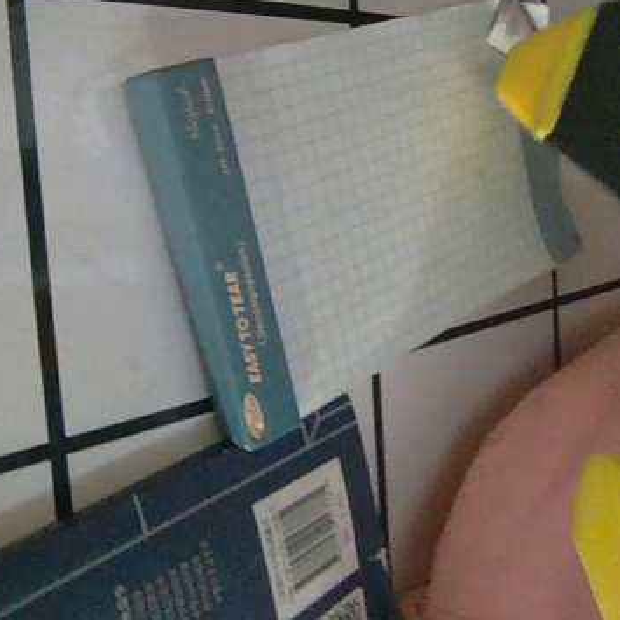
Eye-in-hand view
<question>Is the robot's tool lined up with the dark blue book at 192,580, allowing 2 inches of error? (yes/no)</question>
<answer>no</answer>
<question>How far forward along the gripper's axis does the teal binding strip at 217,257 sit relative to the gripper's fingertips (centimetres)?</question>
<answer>7 centimetres</answer>
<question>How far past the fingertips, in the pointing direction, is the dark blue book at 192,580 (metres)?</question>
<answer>0.04 metres</answer>
